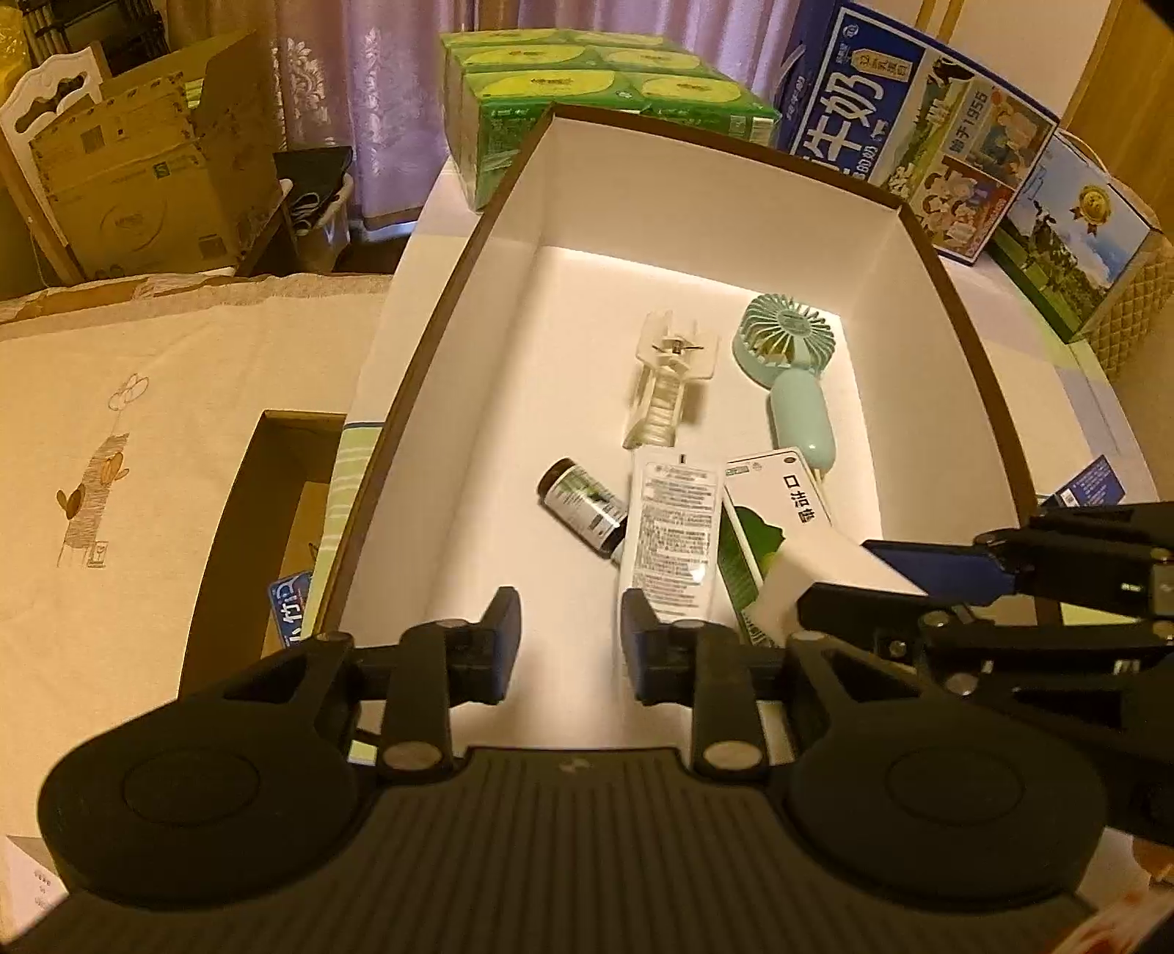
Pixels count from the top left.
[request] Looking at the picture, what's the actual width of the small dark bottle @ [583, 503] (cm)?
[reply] 2.5 cm
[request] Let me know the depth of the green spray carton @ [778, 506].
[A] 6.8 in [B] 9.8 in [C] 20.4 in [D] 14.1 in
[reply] [B]
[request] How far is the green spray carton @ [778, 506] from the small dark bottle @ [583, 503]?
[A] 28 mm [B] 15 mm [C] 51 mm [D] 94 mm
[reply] [D]
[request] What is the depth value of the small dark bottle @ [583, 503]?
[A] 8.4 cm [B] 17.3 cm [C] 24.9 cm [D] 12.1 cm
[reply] [C]
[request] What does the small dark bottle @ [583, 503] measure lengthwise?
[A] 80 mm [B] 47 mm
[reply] [B]
